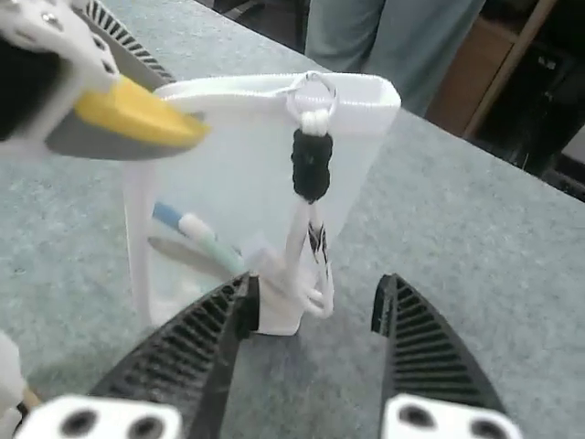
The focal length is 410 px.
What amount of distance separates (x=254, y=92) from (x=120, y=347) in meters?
0.23

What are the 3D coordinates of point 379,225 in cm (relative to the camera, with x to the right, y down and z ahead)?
(8.9, 1.1, 40.3)

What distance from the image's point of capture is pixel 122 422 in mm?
70

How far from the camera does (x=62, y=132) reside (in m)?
0.12

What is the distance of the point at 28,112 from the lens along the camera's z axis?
11.5cm

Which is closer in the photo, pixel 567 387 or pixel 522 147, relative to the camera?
pixel 567 387

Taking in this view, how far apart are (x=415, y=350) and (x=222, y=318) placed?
49 millimetres

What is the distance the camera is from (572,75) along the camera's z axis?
1.27 m

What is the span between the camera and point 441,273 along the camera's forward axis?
1.241 ft

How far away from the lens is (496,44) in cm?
113.1

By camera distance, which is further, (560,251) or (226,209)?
(560,251)

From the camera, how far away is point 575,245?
16.46 inches

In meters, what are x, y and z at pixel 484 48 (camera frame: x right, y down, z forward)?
(0.544, -0.457, 1.150)

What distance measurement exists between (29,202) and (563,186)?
1.59 metres

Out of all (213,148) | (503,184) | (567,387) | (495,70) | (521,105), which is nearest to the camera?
(213,148)

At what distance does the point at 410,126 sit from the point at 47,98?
0.45 m

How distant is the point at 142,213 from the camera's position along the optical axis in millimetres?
207

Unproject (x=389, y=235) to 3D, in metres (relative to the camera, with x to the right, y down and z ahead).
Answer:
(0.098, 0.020, 0.397)

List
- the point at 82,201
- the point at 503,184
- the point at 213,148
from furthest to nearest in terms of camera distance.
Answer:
the point at 503,184
the point at 82,201
the point at 213,148

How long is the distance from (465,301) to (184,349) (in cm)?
32.6

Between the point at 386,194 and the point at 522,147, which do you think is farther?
the point at 522,147

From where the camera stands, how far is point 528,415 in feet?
1.02

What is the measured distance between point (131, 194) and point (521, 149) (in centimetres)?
159.9
